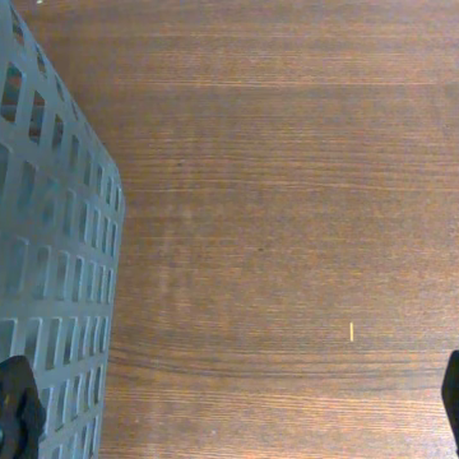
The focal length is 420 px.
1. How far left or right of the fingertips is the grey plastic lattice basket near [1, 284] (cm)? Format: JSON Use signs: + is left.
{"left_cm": 10}
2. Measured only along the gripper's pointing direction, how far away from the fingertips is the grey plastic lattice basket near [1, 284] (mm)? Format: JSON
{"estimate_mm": 75}
